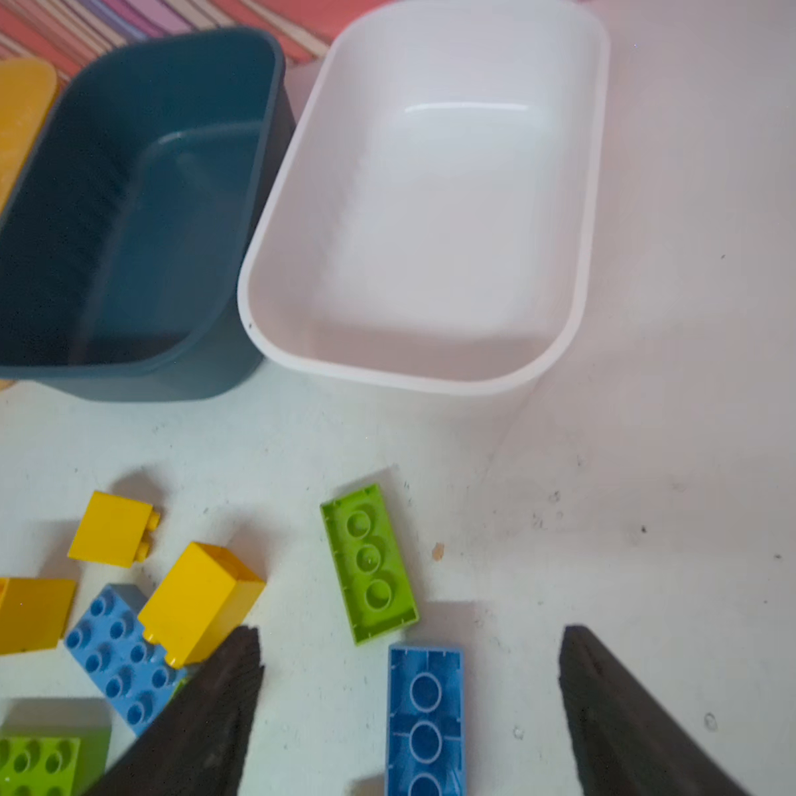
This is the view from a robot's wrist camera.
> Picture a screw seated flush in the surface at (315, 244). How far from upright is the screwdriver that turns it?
81 deg
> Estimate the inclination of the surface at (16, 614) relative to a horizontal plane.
89 deg
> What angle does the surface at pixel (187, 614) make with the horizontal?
2 deg
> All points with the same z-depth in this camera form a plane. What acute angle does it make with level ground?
24 deg
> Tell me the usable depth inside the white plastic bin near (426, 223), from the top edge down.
6.2 cm
